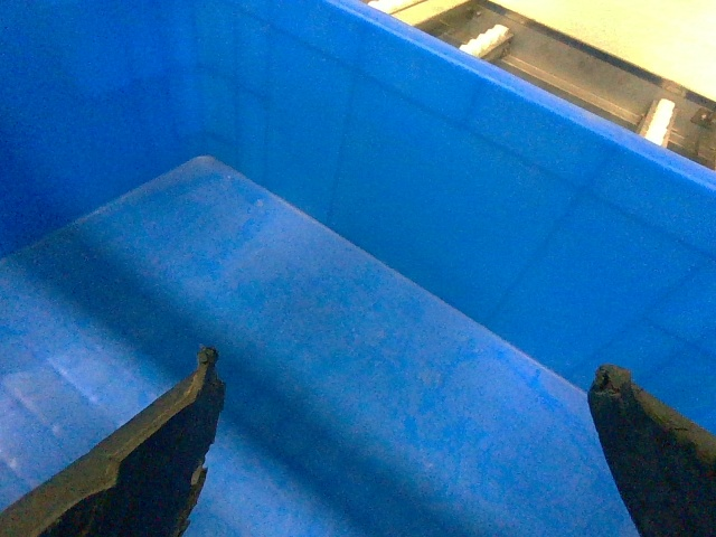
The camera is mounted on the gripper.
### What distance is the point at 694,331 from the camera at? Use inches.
8.9 inches

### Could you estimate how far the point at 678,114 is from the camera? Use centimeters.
69.2 centimeters

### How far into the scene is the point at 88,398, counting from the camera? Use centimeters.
24.0 centimeters

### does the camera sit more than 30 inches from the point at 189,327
nope

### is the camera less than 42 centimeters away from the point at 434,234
yep

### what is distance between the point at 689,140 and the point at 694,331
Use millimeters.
593 millimeters

